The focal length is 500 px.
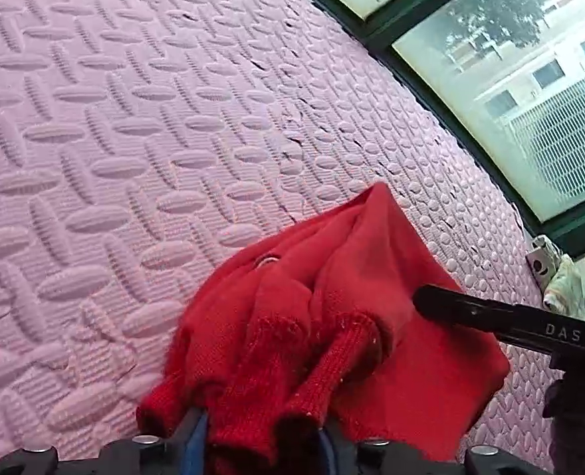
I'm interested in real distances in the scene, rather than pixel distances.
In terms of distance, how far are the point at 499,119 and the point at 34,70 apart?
0.79m

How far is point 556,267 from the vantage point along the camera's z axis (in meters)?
0.76

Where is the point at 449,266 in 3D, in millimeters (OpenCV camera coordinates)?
(160, 27, 487)

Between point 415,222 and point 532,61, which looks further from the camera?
point 532,61

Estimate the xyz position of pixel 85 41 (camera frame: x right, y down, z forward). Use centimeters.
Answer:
(-12.2, -12.3, 26.6)

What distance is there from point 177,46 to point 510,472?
335mm

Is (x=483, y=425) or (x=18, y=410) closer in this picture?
(x=18, y=410)

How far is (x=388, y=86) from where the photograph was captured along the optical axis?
2.111 ft

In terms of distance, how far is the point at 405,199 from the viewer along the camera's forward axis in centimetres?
48.5

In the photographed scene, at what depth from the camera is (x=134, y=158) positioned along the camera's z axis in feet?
0.81

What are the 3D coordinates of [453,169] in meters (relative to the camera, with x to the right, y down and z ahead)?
(0.228, -0.100, 0.678)

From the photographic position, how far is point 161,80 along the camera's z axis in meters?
0.30

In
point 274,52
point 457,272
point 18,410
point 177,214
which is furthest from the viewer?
point 457,272

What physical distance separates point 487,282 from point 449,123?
1.127ft

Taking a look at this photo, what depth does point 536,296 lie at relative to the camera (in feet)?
2.36

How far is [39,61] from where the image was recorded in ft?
0.76

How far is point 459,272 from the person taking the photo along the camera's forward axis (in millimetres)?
499

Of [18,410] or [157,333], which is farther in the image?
[157,333]

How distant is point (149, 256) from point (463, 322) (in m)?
0.16

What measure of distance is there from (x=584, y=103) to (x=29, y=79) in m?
0.88

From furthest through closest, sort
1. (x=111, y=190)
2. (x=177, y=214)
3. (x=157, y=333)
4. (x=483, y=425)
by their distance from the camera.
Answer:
1. (x=483, y=425)
2. (x=177, y=214)
3. (x=111, y=190)
4. (x=157, y=333)

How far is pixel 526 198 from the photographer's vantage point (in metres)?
0.95

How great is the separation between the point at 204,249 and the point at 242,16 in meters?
0.28
